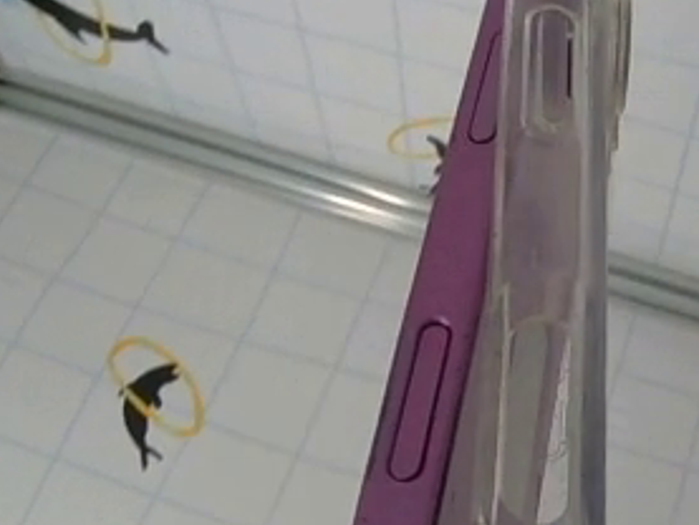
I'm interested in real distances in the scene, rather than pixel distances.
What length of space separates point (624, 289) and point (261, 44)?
370mm

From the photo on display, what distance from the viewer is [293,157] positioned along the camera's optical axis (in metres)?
0.963

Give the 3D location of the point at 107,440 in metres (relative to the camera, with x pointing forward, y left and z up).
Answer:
(0.876, 0.204, -0.154)

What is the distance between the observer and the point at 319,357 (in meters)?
0.894

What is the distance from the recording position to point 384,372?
88.0 centimetres

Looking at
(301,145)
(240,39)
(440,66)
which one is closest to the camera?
(440,66)

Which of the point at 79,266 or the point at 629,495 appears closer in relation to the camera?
the point at 629,495

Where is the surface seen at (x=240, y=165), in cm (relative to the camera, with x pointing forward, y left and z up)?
(97.3, 9.7, 8.7)

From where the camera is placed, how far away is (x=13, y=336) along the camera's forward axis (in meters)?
0.933

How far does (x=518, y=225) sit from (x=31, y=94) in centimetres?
100.0

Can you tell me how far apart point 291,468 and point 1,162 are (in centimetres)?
42.2

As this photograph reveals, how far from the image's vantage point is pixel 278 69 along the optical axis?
0.866 metres

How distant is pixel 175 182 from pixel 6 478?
0.311m

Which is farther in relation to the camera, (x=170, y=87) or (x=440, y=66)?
(x=170, y=87)

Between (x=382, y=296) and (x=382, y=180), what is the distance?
0.357ft

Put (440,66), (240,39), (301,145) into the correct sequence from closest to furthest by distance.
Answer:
1. (440,66)
2. (240,39)
3. (301,145)

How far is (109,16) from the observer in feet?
2.967

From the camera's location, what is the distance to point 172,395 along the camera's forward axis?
2.920ft

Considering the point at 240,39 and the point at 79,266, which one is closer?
the point at 240,39

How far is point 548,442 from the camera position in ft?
0.269

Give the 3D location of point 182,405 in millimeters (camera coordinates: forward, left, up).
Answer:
(885, 142, -126)

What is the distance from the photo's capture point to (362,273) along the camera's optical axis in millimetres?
930

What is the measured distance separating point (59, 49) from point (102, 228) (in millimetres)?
163
